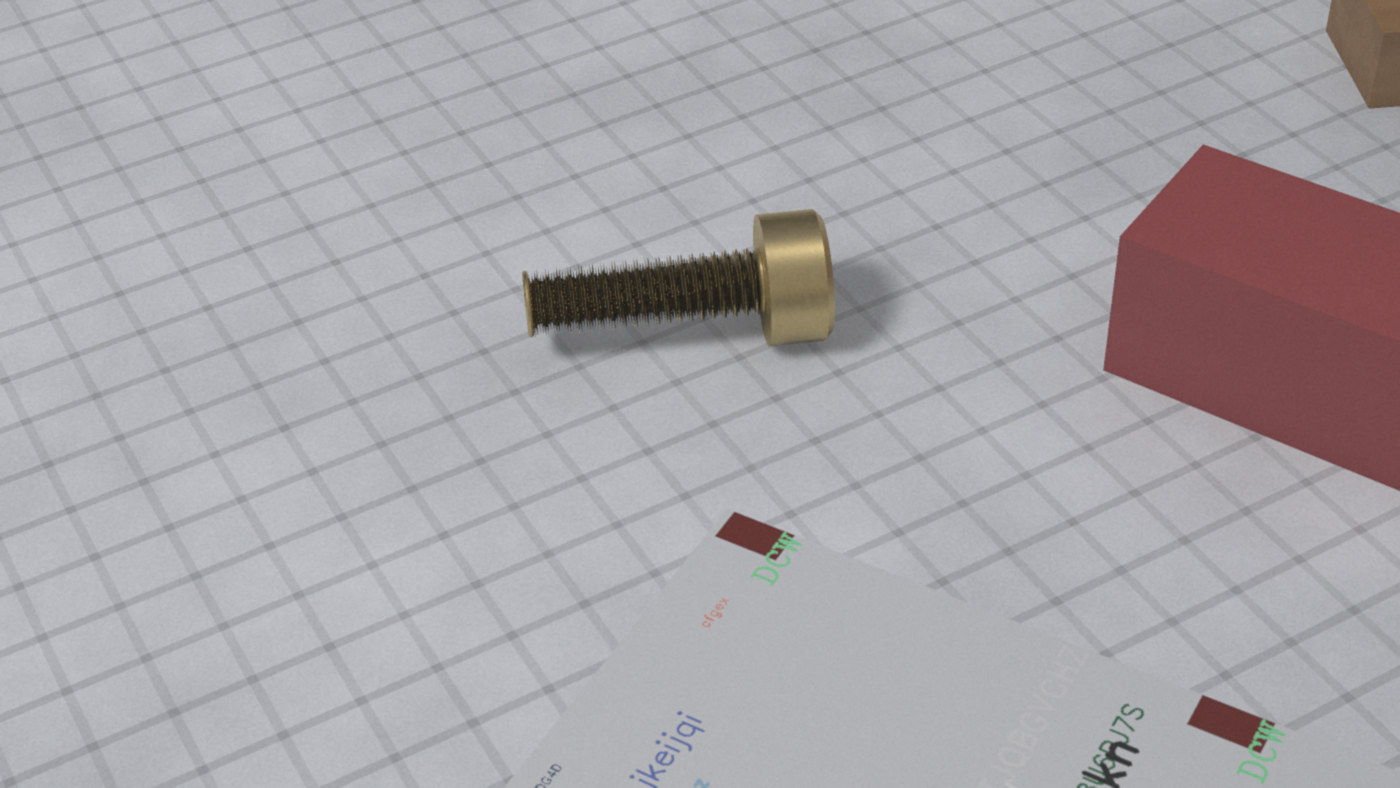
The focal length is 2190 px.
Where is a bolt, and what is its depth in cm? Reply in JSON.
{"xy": [714, 284], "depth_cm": 49.7}
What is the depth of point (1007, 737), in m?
0.390
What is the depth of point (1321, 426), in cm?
46.9
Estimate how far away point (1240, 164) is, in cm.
49.0
